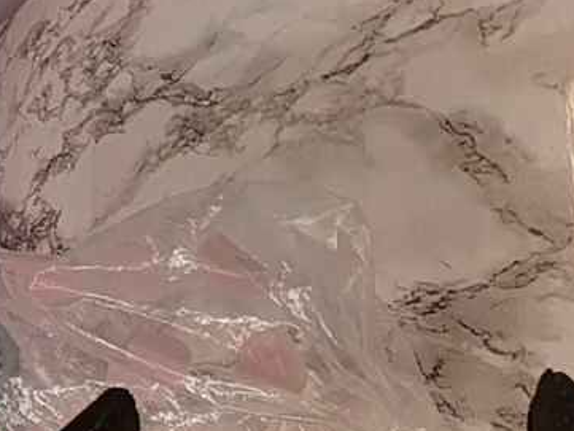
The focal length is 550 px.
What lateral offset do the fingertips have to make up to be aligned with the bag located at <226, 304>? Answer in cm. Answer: left: 5.6
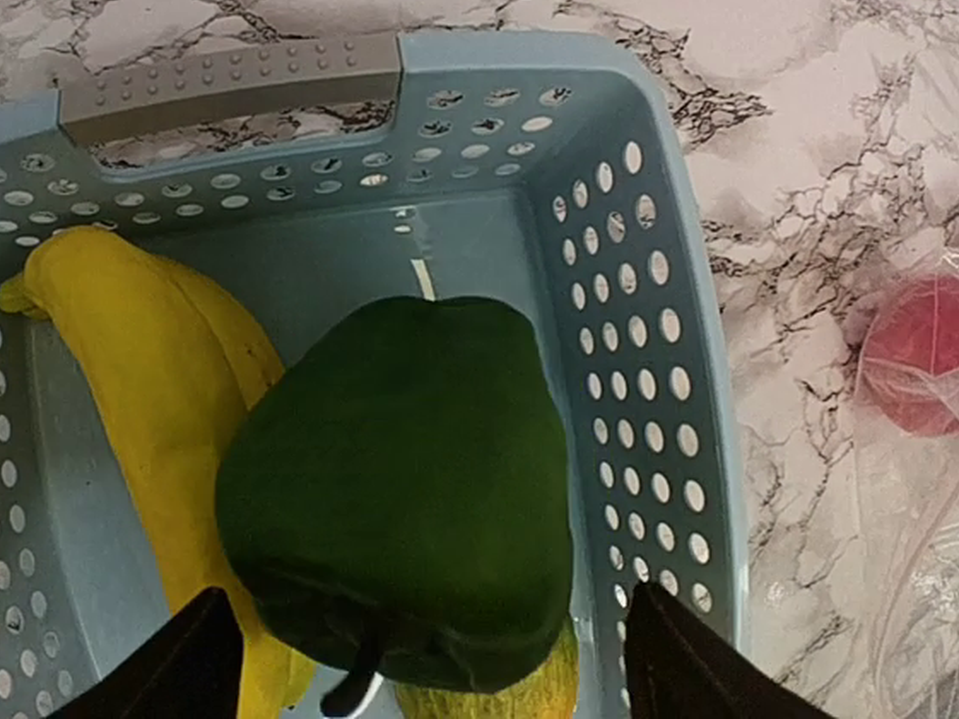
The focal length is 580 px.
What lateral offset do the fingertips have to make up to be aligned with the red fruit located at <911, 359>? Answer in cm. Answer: right: 21.7
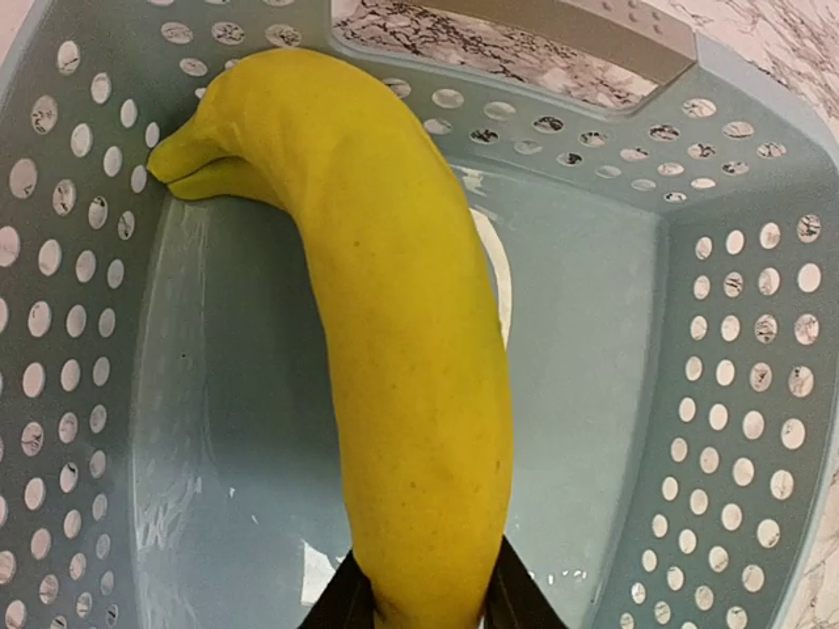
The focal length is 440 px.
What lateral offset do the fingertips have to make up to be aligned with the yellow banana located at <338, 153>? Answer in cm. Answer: left: 1.6
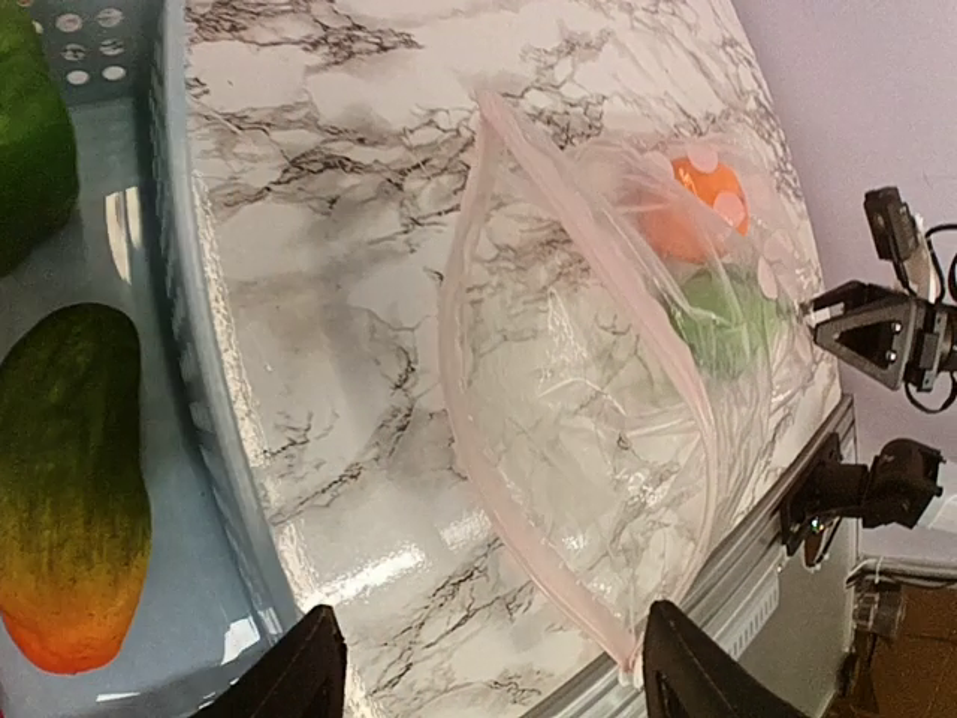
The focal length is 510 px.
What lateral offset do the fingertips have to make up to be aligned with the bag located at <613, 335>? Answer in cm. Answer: right: 7.6
